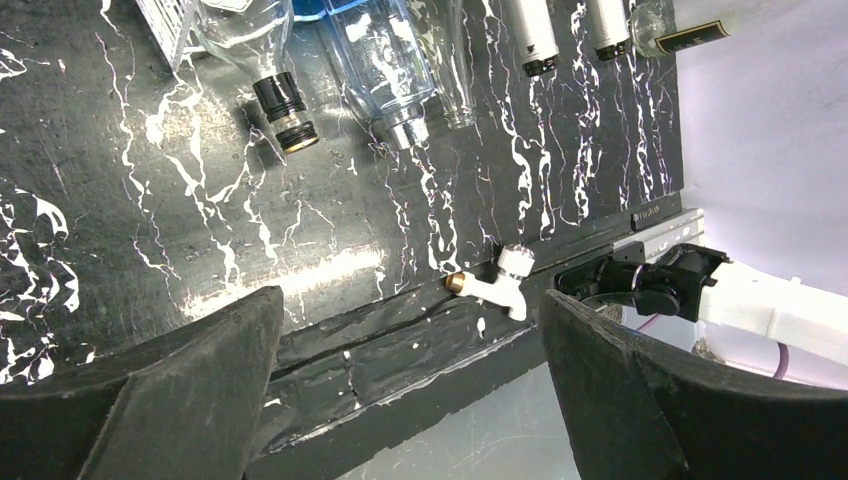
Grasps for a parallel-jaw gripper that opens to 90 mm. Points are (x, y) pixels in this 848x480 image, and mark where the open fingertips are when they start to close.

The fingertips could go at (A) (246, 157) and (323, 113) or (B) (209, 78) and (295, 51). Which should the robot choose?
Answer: A

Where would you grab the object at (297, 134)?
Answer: [[232, 128], [320, 111]]

